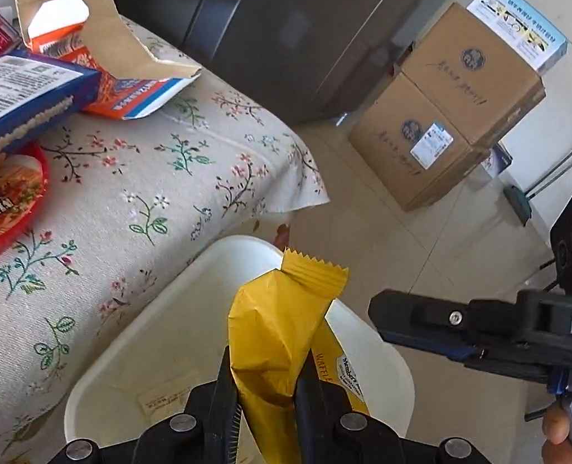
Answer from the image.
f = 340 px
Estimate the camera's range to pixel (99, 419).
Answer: 17.0 cm
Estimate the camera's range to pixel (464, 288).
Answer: 104.2 cm
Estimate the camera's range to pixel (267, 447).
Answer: 8.4 cm
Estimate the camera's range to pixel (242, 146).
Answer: 27.4 cm
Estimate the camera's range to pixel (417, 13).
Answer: 82.9 cm
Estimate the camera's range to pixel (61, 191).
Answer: 17.0 cm
